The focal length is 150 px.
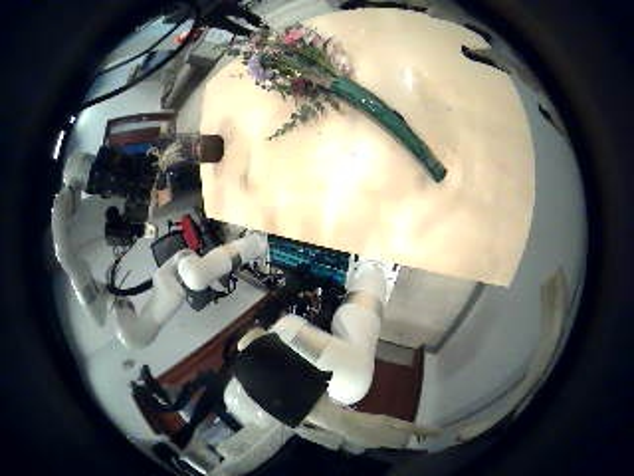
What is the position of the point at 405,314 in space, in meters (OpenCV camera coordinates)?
(0.793, 0.684, 1.059)

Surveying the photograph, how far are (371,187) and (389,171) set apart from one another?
50 mm

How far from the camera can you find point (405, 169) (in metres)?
0.252

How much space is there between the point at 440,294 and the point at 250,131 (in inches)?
58.37

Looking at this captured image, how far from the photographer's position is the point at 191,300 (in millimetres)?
1139

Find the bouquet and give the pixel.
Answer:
[327, 84]

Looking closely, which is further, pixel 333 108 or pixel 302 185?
pixel 302 185

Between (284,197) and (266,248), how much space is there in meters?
0.256

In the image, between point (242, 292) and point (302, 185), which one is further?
point (242, 292)

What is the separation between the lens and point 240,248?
19.61 inches

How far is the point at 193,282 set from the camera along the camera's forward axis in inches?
13.55

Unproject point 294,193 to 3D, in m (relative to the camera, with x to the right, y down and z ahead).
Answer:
(-0.050, -0.111, 0.395)

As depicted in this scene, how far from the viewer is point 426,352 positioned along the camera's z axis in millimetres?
1008

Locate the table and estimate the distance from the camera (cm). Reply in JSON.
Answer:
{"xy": [377, 199], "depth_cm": 29.8}

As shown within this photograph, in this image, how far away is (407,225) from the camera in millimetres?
282

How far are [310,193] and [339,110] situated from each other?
0.212 metres

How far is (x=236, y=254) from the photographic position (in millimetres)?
478

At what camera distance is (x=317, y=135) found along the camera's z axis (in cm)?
31.3

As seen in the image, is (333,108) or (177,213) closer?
(333,108)
